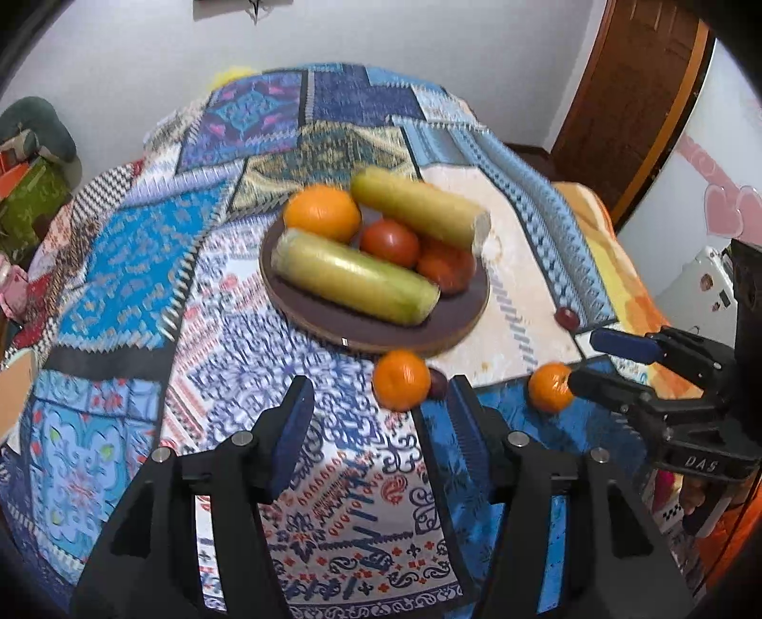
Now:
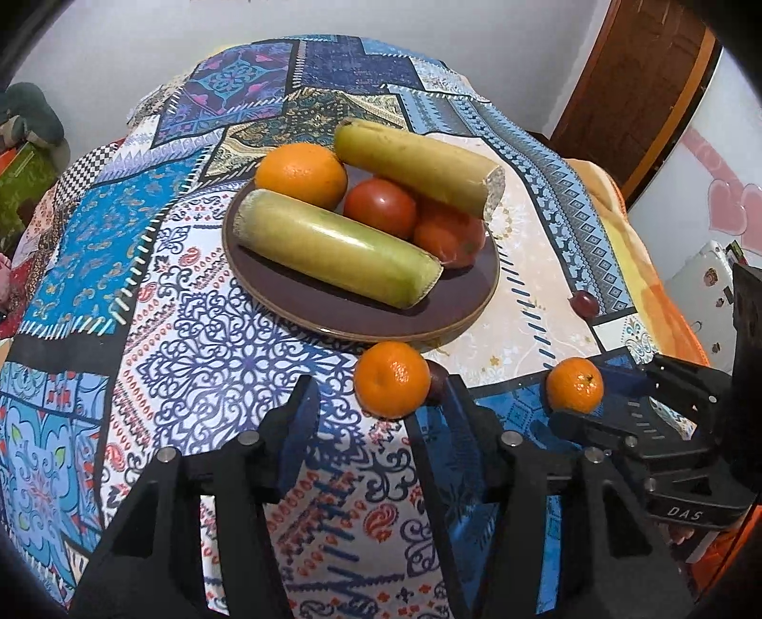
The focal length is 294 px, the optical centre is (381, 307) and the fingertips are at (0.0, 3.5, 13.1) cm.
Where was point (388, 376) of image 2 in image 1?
[398, 378]
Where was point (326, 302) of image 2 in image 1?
[349, 322]
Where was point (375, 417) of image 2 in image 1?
[389, 410]
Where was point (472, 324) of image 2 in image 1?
[465, 337]
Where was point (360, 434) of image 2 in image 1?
[378, 422]
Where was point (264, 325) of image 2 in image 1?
[298, 339]
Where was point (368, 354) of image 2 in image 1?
[382, 361]
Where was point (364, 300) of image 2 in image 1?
[378, 320]
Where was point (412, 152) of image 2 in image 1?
[415, 200]
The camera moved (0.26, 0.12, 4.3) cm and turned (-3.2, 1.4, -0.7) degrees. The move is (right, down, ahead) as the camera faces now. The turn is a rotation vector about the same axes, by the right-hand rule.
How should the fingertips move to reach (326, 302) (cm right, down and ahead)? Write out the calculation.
Same point in image 1: (349, 322)
Lens distortion: small
Corrected for the turn = (349, 322) rotated by (3.2, -1.4, 0.7) degrees = (342, 305)
Disparity in x = 342 - 326 = 16 px
Pixels from centre = 342 - 381 = -39 px
Depth = (focal length * move right - pixels from centre * move ahead) / disparity = (294 * 0.26 - (-39) * 4.3) / 16 = (76.44 - (-167.7)) / 16 = 244.14 / 16 = 15.3 cm
Right of the camera = (x - centre x) * depth / focal length = (326 - 381) * 15.3 / 294 = -2.9 cm
Down from the camera = (y - centre y) * depth / focal length = (302 - 307) * 15.3 / 294 = -0.3 cm
Offset = (right, down, depth) - fingertips = (-2.9, -0.3, 15.3) - (0.0, 3.5, 13.1) = (-2.9, -3.8, 2.2) cm
Between the fingers? no
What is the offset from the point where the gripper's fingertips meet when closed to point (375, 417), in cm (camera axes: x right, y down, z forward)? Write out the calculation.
Same point in image 1: (389, 410)
Lens distortion: small
Corrected for the turn = (389, 410) rotated by (3.2, -1.4, 0.7) degrees = (381, 392)
Disparity in y = 392 - 417 = -25 px
Pixels from centre = 392 - 307 = 85 px
Depth = (focal length * move down - pixels from centre * move ahead) / disparity = (294 * 0.12 - 85 * 4.3) / (-25) = (35.28 - 365.5) / (-25) = -330.22 / (-25) = 13.2 cm
Right of the camera ~ -0.3 cm
Down from the camera ~ 5.2 cm
Offset = (right, down, depth) - fingertips = (-0.3, 5.2, 13.2) - (0.0, 3.5, 13.1) = (-0.3, 1.7, 0.1) cm
Between the fingers? maybe
